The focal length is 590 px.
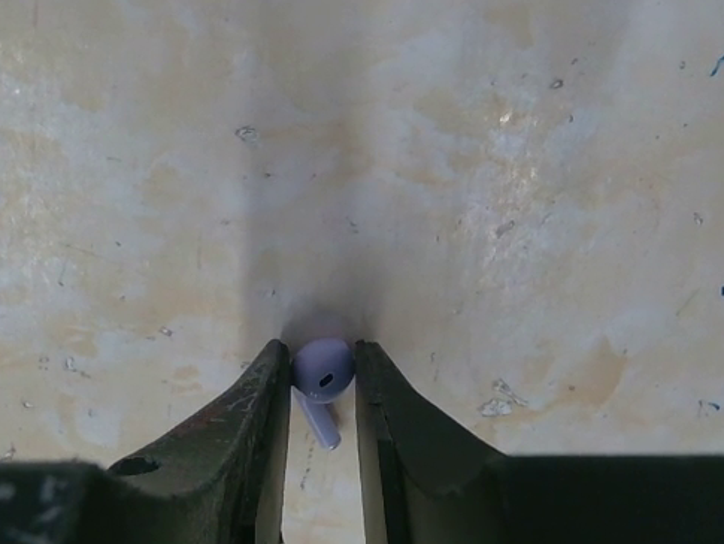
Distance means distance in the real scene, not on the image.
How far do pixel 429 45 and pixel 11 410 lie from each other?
0.469 ft

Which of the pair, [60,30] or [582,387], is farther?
[582,387]

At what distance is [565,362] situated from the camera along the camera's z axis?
15.4 cm

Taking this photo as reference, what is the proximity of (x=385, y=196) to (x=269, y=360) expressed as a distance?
0.150 ft

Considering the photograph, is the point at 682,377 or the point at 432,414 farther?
the point at 682,377

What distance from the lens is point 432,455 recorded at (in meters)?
0.078

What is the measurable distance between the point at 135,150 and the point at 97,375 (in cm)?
6.2

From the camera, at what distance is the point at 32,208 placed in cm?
13.4

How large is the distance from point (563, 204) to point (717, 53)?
0.143 ft

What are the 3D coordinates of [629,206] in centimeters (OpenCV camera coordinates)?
(6.2, -1.5, 13.8)

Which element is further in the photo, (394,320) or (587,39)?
(394,320)

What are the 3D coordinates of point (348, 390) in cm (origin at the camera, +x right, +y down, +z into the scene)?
(-0.4, 3.1, 15.5)

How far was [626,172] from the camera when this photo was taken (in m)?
0.135

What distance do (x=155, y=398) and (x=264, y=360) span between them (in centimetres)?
4.9

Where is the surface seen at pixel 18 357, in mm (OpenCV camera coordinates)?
(-90, 23, 149)

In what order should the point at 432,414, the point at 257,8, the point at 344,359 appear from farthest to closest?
the point at 344,359, the point at 257,8, the point at 432,414

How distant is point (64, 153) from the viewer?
0.424 feet

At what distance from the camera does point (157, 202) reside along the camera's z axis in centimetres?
13.4

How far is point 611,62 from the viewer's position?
0.126 m

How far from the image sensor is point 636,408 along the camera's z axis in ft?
0.526

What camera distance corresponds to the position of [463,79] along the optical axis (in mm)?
126

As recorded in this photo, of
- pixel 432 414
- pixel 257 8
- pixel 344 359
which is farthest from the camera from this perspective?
pixel 344 359

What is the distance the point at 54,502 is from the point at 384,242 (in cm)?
11.3
